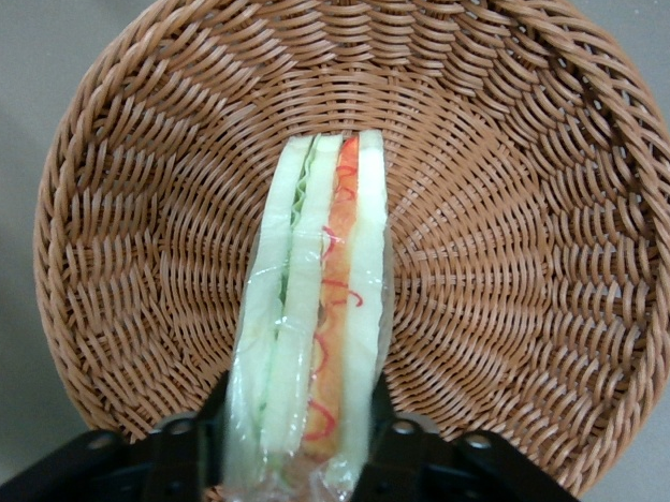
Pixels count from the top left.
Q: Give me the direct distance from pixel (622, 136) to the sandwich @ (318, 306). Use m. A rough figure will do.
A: Looks like 0.14 m.
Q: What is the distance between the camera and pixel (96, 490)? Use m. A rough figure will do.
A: The camera is 0.10 m from pixel (96, 490).
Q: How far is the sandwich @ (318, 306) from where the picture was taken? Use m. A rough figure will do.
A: Somewhere near 0.14 m.
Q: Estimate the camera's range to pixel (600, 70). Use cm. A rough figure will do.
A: Looks like 16 cm.
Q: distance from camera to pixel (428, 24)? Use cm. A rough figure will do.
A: Estimated at 18 cm.
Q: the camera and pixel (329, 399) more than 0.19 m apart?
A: no
